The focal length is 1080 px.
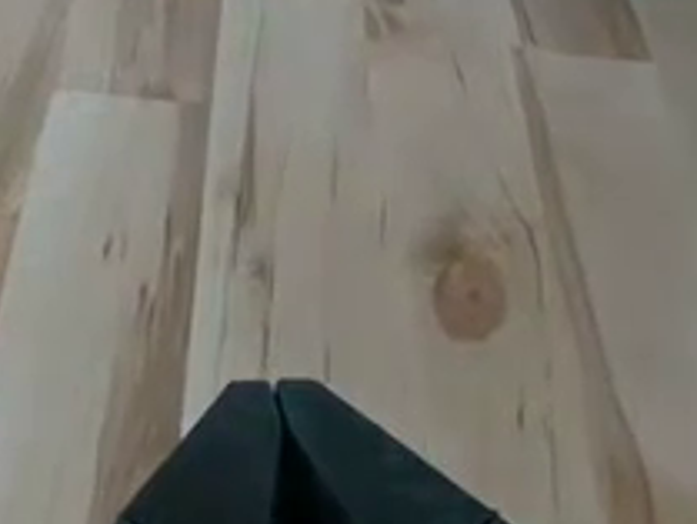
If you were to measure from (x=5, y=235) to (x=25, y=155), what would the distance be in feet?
0.10

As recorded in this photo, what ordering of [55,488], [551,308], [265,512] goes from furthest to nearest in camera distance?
[551,308], [55,488], [265,512]

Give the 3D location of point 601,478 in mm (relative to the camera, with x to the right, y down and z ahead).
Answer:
(52, 45, 237)

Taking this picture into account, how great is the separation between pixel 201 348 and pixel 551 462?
78 millimetres

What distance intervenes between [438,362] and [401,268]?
0.093ft

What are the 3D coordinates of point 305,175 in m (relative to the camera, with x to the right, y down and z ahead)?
(-0.012, -0.023, 0.284)

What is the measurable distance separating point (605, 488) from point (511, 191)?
8.7 centimetres

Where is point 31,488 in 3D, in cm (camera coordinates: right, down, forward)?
(-6.3, 4.5, 20.8)

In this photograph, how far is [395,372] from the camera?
24.6 centimetres

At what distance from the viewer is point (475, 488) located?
22.9 centimetres

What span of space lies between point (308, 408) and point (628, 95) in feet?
0.83

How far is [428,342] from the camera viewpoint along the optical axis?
25.3 cm

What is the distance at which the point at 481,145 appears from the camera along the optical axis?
30.3 cm

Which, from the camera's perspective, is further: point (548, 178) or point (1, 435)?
point (548, 178)

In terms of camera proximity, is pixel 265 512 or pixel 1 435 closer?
pixel 265 512

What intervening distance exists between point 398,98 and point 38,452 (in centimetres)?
15.0

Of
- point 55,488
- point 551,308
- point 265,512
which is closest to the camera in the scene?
point 265,512

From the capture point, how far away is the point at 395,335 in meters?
0.25

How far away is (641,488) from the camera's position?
238 millimetres

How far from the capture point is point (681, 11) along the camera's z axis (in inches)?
14.40

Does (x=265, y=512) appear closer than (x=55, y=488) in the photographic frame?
Yes

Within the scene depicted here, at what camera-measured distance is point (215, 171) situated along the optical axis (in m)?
0.28

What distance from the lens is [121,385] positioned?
9.02 inches
